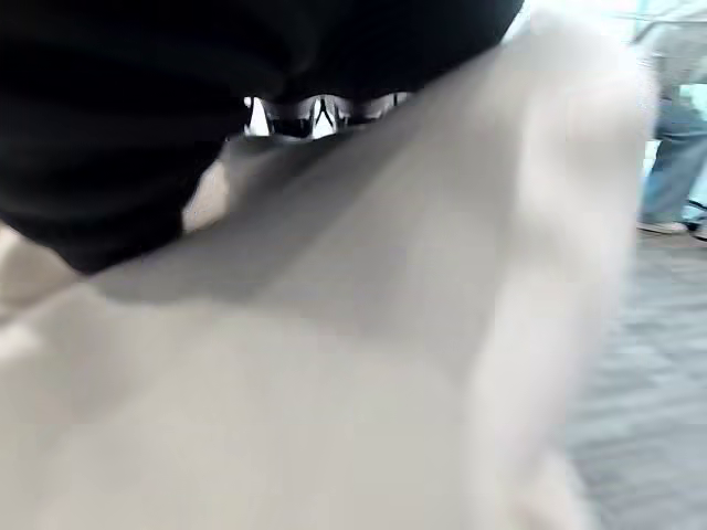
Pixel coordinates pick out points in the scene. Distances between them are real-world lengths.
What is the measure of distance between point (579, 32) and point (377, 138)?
0.074 meters

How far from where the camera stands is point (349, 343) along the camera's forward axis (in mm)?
76

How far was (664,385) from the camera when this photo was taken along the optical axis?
35.50 inches

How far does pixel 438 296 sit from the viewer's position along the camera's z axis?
80 mm

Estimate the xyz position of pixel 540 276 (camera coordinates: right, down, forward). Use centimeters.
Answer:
(4.7, -0.2, 8.4)

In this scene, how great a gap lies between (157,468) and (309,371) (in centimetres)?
3.5

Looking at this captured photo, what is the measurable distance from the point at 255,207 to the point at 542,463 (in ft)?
0.339

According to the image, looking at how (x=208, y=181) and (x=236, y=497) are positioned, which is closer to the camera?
(x=236, y=497)

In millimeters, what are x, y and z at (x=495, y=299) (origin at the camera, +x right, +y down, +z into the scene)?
(35, 4, 82)

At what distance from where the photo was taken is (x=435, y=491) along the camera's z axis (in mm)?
69

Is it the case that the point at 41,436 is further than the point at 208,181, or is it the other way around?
the point at 208,181

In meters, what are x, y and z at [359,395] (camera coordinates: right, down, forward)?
(0.003, 0.023, 0.073)

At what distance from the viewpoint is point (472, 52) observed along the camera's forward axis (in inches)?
3.23

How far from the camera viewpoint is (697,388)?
2.945ft

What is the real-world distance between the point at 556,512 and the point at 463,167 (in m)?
0.097

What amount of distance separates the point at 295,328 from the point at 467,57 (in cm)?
7.5

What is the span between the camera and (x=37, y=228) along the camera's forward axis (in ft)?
0.220

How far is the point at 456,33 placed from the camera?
74mm

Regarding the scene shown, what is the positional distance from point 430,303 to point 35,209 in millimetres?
79

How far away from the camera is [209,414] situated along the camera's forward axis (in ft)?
0.236
